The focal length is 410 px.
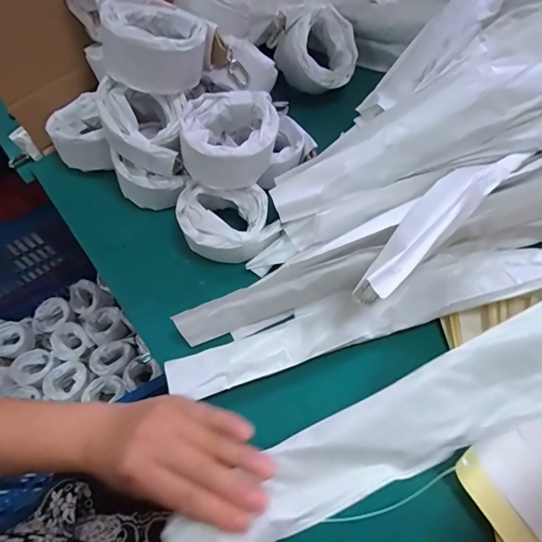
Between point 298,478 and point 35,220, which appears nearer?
point 298,478

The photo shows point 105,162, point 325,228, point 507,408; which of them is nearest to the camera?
point 507,408

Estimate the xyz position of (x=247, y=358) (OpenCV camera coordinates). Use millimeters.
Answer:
(-23, 84, 394)

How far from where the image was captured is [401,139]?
391mm

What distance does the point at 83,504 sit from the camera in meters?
0.430

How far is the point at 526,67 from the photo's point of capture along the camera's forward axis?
390 millimetres

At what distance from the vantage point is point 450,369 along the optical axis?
0.256 metres

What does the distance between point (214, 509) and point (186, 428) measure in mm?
53

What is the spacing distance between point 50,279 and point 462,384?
3.787ft

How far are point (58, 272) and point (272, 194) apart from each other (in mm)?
933

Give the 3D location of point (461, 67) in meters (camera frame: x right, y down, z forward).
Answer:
(0.196, -0.209, 0.420)

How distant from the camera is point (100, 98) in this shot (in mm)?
421

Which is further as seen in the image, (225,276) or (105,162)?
(105,162)

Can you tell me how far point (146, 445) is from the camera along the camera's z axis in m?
0.266

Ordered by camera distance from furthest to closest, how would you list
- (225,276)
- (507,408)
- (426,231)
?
(225,276) > (426,231) > (507,408)

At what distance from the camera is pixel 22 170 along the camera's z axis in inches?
21.60

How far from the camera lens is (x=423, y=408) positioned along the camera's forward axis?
0.254 meters

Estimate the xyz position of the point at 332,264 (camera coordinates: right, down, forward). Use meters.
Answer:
(0.057, -0.006, 0.383)

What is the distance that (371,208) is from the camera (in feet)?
1.280

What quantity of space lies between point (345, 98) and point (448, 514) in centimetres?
51.9

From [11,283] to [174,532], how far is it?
1.096 metres

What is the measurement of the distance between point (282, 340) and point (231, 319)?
0.178 ft

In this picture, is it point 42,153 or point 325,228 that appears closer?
point 325,228
